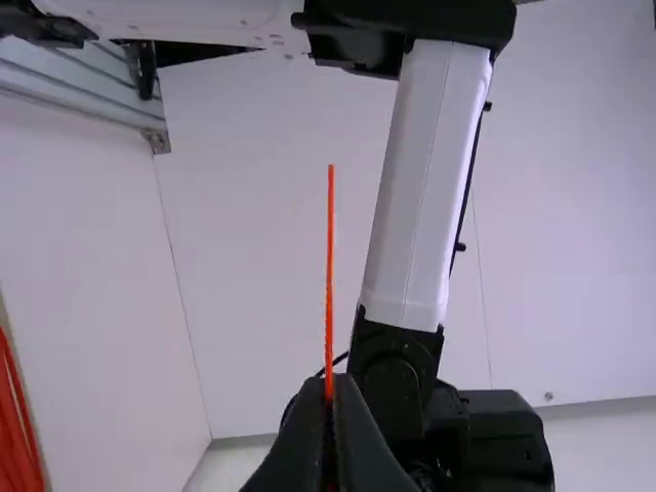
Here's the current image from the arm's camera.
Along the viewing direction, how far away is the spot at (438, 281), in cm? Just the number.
25.0
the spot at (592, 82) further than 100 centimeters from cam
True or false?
False.
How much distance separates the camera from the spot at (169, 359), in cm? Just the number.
74.5
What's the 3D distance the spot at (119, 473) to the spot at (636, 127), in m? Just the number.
1.031
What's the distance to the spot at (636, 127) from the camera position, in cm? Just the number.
72.8
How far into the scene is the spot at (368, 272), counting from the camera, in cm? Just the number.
26.1
